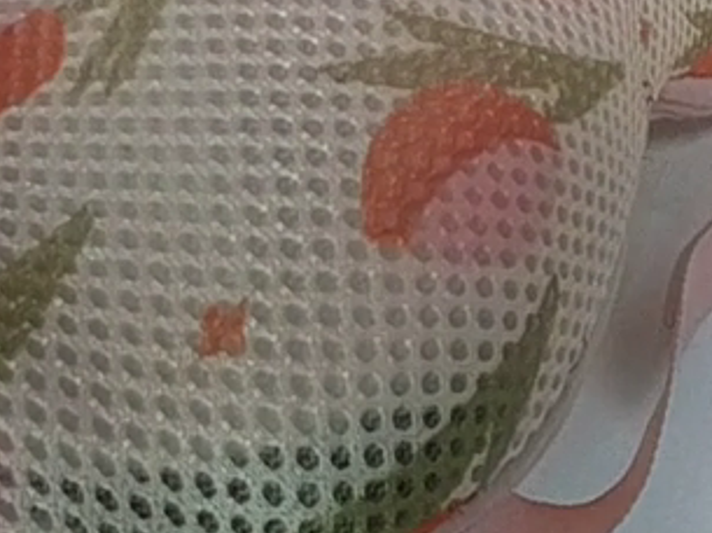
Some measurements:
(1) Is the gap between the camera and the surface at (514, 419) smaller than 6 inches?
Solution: Yes
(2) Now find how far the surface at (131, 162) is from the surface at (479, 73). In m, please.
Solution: Best guess: 0.043 metres.
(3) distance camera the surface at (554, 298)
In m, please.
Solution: 0.092 metres, roughly.
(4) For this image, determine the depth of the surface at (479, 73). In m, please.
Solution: Roughly 0.097 metres from the viewpoint.
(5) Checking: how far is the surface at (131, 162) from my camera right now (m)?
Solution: About 0.084 metres from the camera.
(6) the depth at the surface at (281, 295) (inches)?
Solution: About 3.2 inches.
